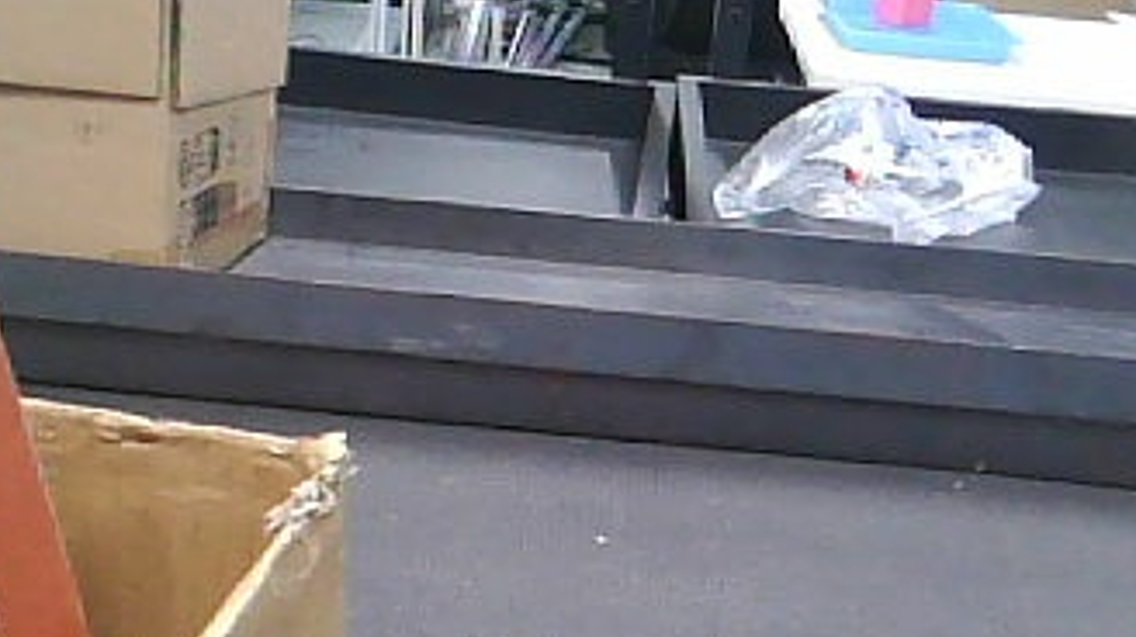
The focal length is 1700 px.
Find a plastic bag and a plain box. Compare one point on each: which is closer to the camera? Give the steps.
Plastic bag: pixel (853, 157), depth ≈ 167.0 cm
Plain box: pixel (105, 178), depth ≈ 93.6 cm
Comparison: 93.6 < 167.0
Closer: plain box
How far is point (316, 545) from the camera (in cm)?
43.5
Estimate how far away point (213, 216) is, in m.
1.02
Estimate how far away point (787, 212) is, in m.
1.56
